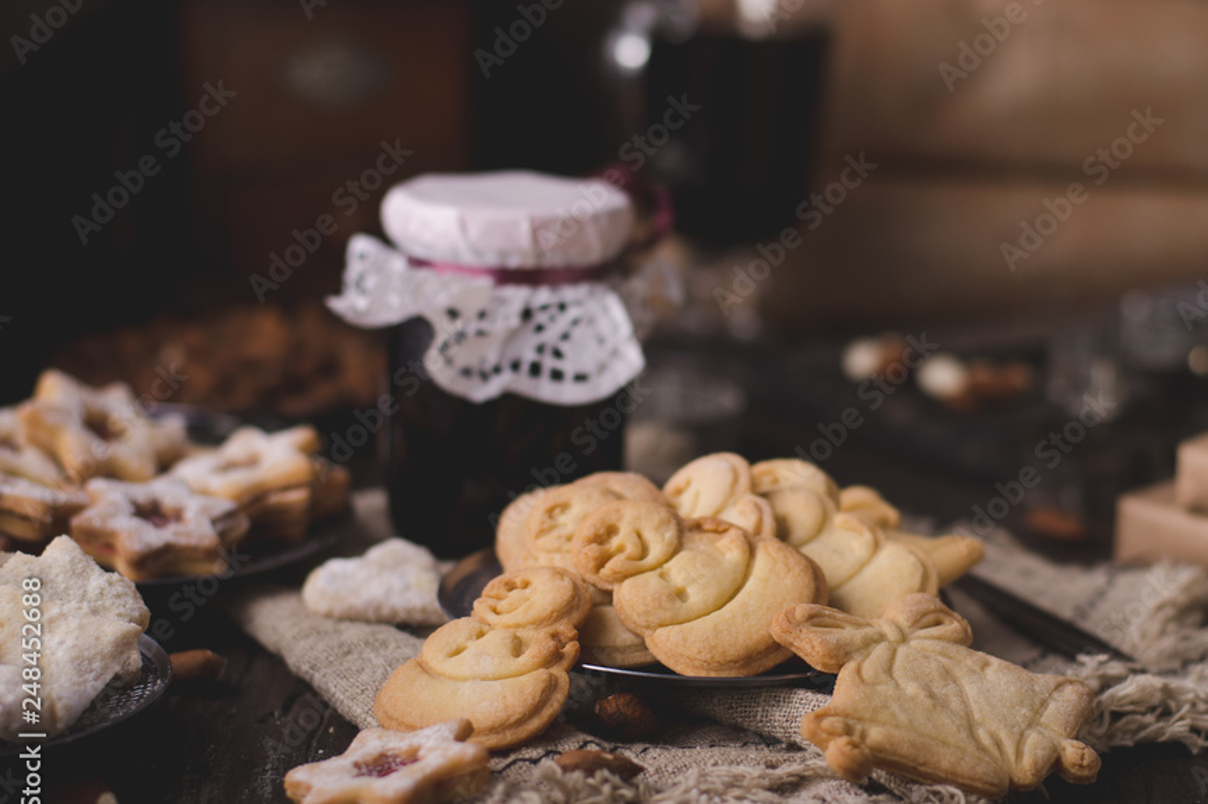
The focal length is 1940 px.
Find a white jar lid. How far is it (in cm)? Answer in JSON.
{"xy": [509, 218], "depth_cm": 56.9}
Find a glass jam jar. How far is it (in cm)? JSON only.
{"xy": [496, 342], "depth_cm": 58.0}
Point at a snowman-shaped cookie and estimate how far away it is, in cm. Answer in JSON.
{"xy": [693, 585], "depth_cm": 50.7}
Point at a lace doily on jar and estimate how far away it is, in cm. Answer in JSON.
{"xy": [502, 327], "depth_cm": 57.8}
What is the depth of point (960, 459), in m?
0.761
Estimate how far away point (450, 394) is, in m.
0.594
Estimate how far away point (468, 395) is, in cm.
58.2
